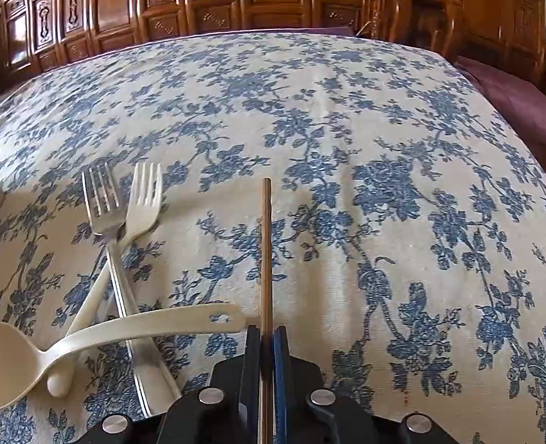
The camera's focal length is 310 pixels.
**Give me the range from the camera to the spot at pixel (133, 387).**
11.6 cm

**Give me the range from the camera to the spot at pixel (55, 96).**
41.3 cm

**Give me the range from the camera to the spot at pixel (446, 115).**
28.7 cm

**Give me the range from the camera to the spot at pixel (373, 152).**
23.0 cm

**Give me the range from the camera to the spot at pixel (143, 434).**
6.2 cm

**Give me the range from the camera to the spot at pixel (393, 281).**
15.1 cm

